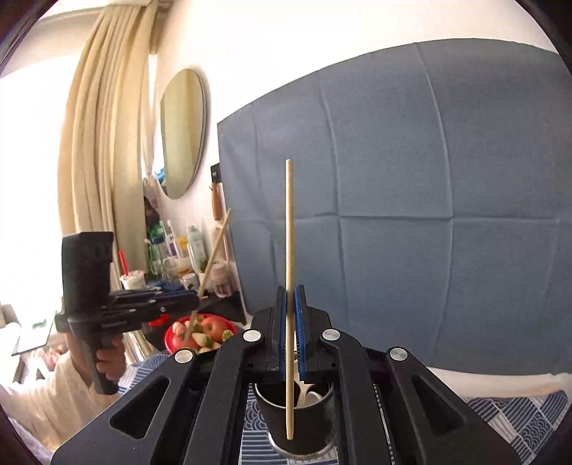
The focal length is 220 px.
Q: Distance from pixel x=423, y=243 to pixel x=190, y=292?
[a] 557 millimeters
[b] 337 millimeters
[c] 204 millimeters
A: [b]
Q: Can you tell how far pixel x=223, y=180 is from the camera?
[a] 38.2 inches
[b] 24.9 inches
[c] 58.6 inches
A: [b]
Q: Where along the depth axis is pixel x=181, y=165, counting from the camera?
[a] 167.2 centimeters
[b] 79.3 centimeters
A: [b]
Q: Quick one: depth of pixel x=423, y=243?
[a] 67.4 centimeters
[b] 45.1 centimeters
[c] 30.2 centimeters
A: [c]
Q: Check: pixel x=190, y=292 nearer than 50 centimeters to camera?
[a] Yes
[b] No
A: [a]
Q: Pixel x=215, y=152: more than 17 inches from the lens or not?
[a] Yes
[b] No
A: [a]
